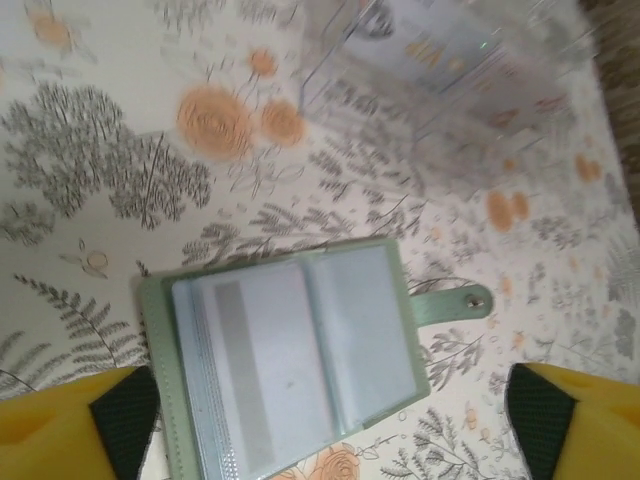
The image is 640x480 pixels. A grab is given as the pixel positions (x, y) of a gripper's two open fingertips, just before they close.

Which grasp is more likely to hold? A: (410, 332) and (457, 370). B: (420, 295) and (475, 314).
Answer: B

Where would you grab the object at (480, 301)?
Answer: [[448, 255], [450, 357]]

